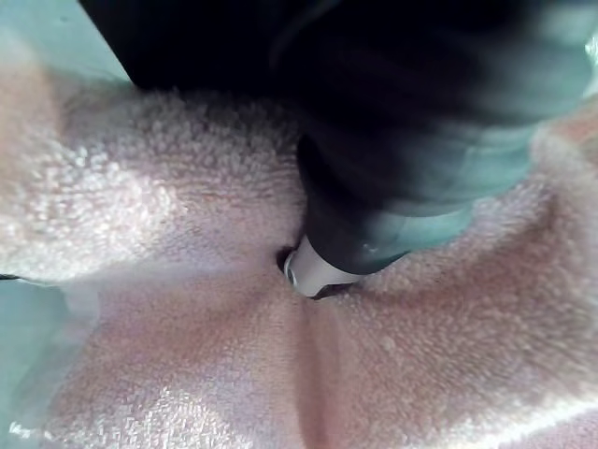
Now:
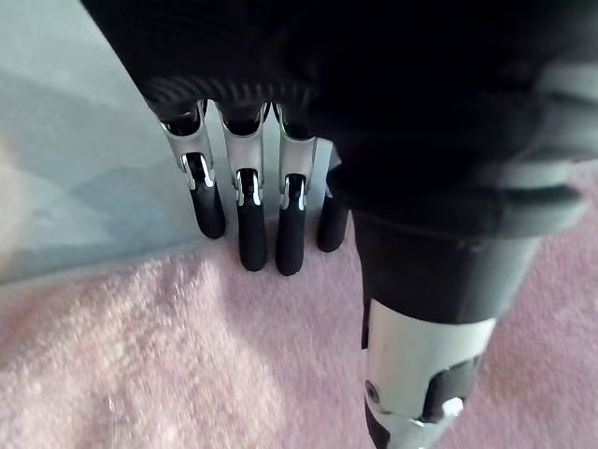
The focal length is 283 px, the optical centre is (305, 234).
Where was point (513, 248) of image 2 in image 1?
moved
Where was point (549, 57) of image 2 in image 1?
on the gripper
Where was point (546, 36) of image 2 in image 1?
on the gripper
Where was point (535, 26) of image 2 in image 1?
on the gripper
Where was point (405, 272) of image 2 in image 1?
on the gripper
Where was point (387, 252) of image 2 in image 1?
on the gripper
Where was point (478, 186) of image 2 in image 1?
on the gripper
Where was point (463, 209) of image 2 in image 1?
on the gripper
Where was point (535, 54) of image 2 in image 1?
on the gripper
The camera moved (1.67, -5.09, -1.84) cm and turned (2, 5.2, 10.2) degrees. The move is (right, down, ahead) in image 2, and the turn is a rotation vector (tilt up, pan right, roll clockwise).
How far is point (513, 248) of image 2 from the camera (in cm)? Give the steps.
Same point in image 1: it moved, so can't triangulate
Depth by eye ≈ 5.6 cm
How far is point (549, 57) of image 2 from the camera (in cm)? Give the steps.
Same point in image 1: it moves with the camera, so can't triangulate
Depth by eye ≈ 4.3 cm
